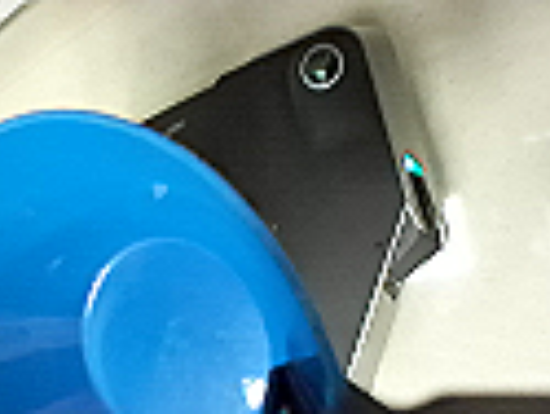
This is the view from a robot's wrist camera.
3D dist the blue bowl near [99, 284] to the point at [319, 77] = 400 mm
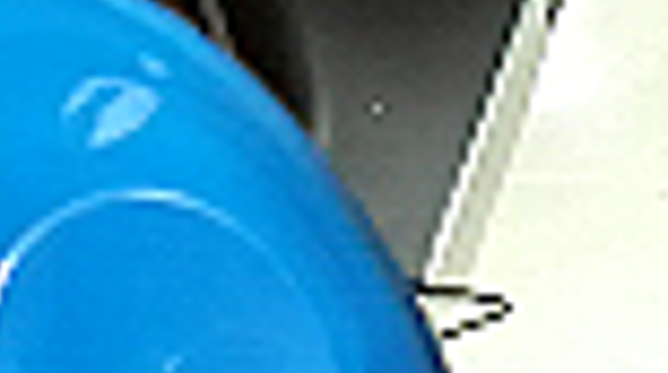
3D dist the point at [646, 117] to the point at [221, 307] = 596 mm
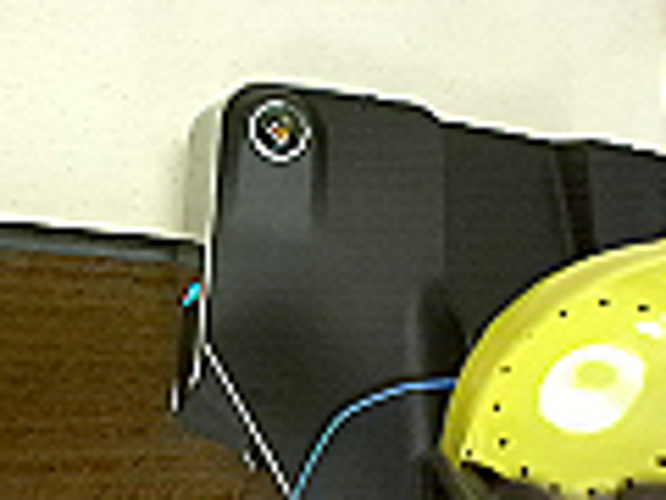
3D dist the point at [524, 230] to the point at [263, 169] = 319 mm
